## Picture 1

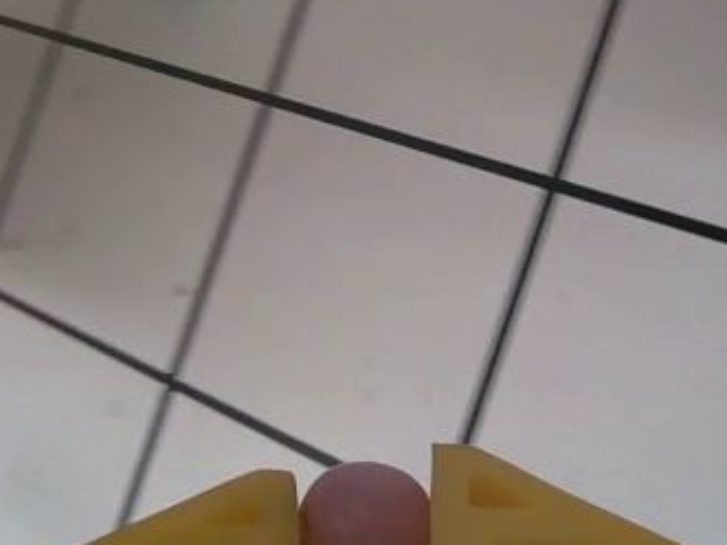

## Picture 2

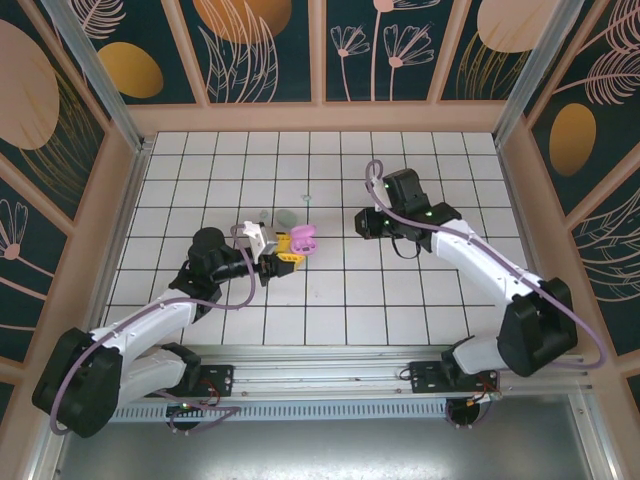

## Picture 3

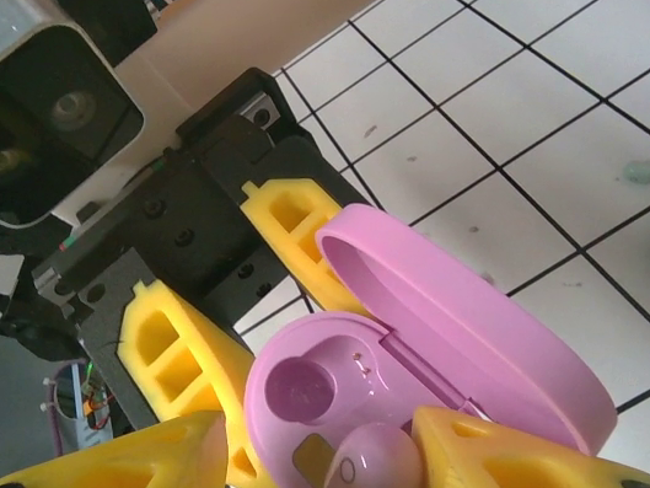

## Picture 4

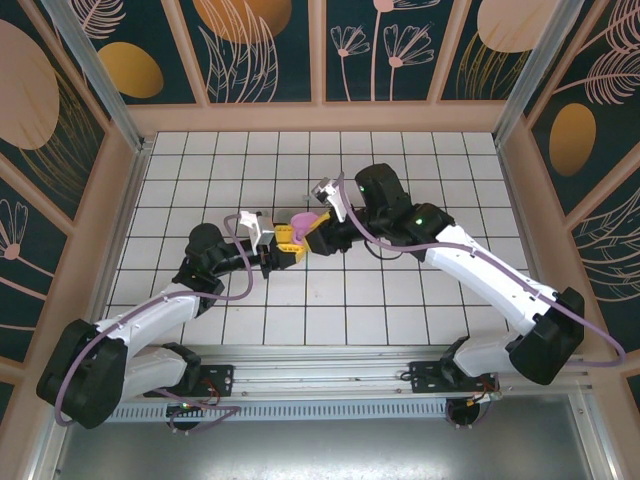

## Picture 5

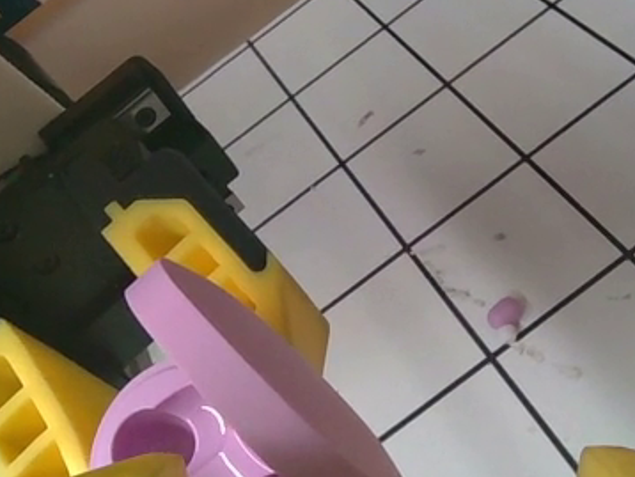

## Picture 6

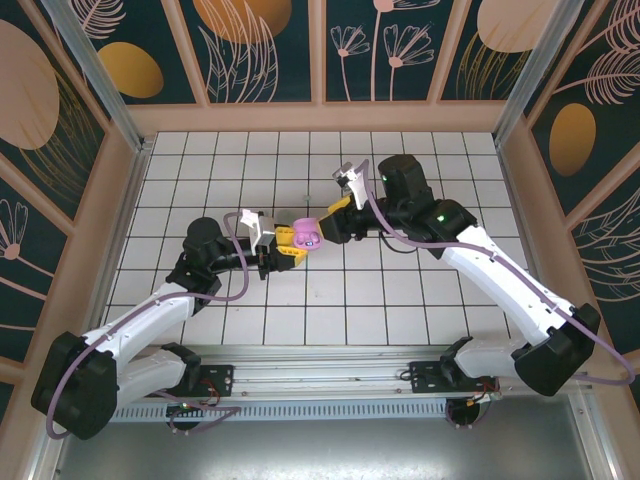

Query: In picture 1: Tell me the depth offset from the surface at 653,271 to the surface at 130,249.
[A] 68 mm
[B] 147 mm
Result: A
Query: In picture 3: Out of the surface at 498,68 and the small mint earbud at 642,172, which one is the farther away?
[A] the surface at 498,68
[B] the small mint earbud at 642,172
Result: A
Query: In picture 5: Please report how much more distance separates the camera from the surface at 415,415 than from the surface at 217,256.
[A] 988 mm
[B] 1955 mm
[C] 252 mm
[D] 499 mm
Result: C
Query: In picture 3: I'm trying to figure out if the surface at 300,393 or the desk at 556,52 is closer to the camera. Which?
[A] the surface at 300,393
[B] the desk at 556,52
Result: A
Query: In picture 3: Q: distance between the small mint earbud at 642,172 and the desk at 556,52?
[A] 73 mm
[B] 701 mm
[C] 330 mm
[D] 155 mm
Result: D
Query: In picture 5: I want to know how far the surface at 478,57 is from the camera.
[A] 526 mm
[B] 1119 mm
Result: A
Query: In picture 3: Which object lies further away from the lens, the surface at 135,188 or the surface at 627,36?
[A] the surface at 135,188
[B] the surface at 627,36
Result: B
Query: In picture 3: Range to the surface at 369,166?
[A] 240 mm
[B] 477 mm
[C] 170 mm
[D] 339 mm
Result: B
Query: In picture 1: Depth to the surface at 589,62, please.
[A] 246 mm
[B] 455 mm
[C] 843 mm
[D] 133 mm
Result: A
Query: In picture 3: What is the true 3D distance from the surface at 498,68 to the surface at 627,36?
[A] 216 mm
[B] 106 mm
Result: B
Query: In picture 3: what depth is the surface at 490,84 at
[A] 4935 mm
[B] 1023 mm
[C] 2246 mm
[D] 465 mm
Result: D
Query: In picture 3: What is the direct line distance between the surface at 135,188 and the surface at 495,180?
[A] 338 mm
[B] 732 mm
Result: A
